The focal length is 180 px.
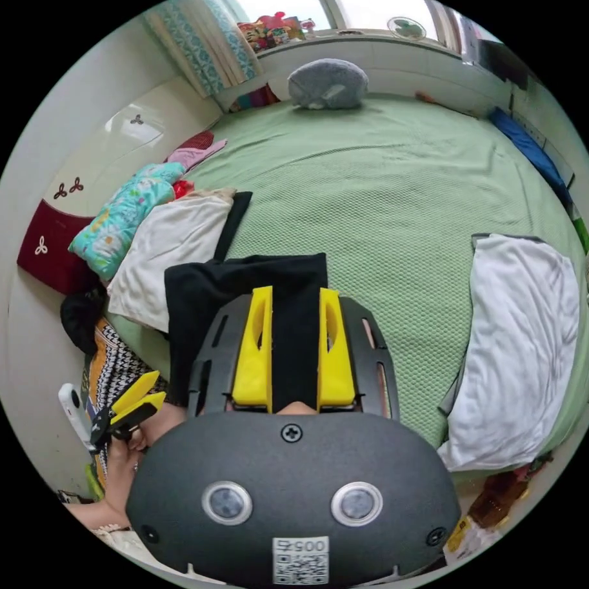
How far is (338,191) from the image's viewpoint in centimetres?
36.0

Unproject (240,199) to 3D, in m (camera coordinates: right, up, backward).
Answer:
(-0.135, 0.237, -0.407)

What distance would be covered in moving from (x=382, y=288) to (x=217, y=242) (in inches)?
13.48

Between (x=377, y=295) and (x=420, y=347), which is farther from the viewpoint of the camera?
(x=377, y=295)

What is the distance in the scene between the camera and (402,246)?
279 millimetres

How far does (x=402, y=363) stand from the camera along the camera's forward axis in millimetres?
224

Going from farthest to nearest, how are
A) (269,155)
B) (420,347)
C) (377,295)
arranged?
(269,155), (377,295), (420,347)

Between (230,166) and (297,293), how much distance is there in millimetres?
631

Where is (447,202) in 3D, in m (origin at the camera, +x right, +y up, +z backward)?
(0.325, 0.197, -0.272)

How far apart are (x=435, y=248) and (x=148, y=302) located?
566 millimetres

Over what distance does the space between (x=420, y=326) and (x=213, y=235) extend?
41.8cm

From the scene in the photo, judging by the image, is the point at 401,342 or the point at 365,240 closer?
the point at 401,342

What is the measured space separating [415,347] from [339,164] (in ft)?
1.518

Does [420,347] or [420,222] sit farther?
[420,222]

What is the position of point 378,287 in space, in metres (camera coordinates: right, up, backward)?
(0.136, 0.012, -0.275)

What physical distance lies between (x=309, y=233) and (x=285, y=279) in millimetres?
120

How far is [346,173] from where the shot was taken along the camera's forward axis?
0.382 meters

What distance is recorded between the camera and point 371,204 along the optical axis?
12.90 inches

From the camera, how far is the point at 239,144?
653 millimetres

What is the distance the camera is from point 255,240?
382 mm

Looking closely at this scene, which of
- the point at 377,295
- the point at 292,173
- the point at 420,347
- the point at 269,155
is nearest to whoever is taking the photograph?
the point at 420,347

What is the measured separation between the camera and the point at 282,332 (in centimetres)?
28.5

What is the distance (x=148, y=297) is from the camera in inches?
12.20
